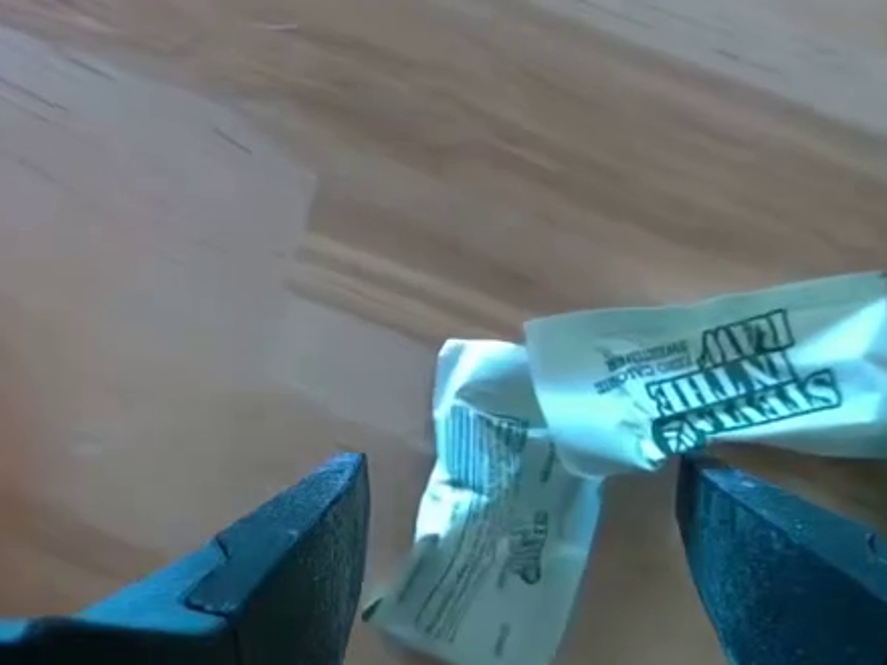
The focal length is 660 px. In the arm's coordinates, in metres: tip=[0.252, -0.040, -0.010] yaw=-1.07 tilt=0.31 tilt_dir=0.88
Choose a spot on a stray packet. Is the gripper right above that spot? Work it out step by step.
Stray packet: at (473, 605)
Spot straight below the gripper: (533, 478)
Error right in the picture ≈ -0.011 m
Error up in the picture ≈ -0.024 m
Picture right, in the arm's axes = (cos(yaw), sin(yaw)) = (cos(-1.07), sin(-1.07)) = (0.480, -0.877)
Picture up, in the arm's axes = (-sin(yaw), cos(yaw)) = (0.877, 0.480)
Move = error right × picture right + error up × picture up = -0.011 × (0.480, -0.877) + (-0.024) × (0.877, 0.480) = (-0.026, -0.002) m
Target = tip + move = (0.252, -0.040) + (-0.026, -0.002) = (0.226, -0.042) m
Distance to move = √((-0.026)² + (-0.002)²) = 0.026 m
Lined up (within 0.02 m)? 0.026 ≥ 0.02, so no
